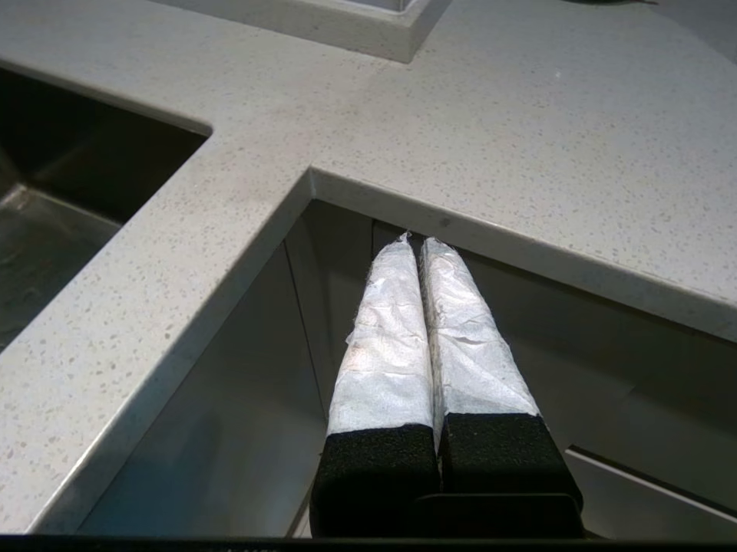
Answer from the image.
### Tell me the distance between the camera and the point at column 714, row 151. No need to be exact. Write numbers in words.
Four hundred forty-eight millimetres

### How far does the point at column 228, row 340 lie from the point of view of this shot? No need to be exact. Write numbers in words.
Four hundred forty-one millimetres

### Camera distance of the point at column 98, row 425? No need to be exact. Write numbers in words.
Three hundred four millimetres

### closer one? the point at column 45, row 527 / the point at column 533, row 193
The point at column 45, row 527

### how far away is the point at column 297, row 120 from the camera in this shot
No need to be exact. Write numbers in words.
Four hundred seventy-two millimetres

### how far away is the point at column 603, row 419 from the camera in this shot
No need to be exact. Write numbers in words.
Five hundred seventy-nine millimetres

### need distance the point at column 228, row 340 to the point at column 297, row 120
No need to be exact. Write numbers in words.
Two hundred twelve millimetres

